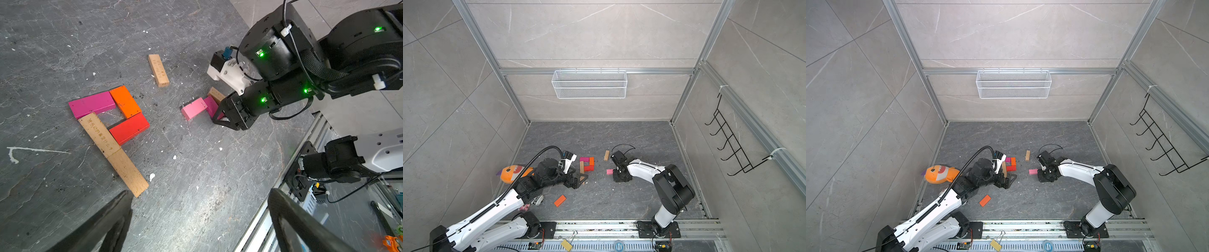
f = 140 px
**Question:** Where's the green indicator lights at (x=261, y=54) relative to you, gripper frame, all three ways (meters)?
**Answer:** 0.079 right, 0.077 up and 0.138 forward

